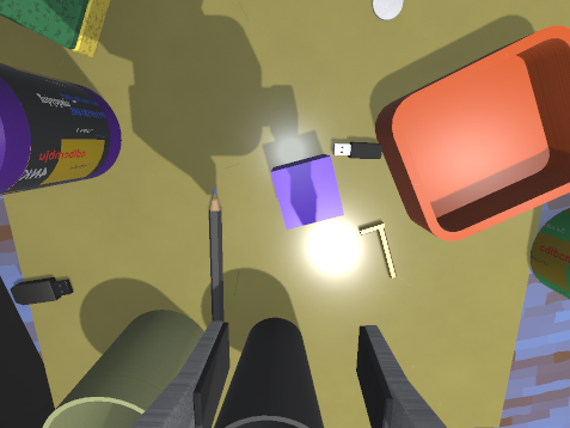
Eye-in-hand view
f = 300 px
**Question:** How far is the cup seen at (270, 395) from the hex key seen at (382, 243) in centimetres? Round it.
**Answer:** 14 cm.

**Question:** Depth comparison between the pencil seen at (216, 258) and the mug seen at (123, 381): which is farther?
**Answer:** The pencil.

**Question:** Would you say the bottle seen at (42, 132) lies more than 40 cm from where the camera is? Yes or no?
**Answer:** No.

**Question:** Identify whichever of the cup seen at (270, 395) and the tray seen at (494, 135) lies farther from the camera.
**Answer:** The tray.

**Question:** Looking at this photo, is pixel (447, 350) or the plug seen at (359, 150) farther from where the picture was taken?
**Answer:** Pixel (447, 350).

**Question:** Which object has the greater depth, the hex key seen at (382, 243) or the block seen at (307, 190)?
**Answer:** The hex key.

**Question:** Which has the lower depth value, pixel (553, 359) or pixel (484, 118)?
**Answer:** Pixel (484, 118).

